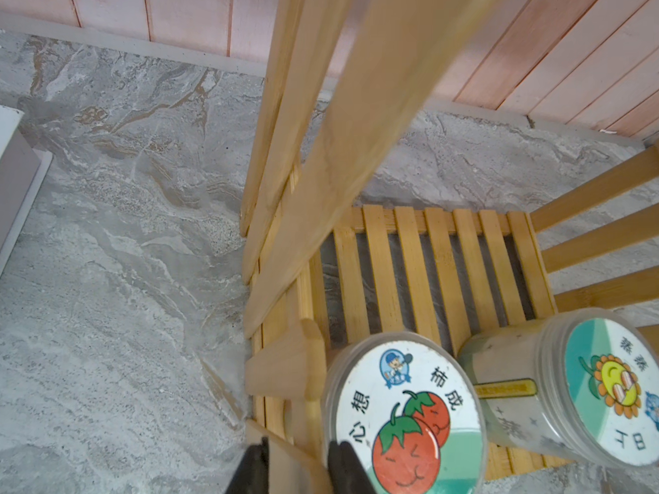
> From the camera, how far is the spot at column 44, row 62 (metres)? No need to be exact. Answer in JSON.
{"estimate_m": 0.26}
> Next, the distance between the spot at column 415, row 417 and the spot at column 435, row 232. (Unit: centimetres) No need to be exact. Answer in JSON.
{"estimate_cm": 18}
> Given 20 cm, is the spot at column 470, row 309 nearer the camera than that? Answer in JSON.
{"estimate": false}
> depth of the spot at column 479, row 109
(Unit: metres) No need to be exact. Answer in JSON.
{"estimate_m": 0.42}
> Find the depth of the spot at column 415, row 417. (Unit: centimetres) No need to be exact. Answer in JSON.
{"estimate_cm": 15}
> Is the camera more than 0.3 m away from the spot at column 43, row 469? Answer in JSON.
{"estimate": false}
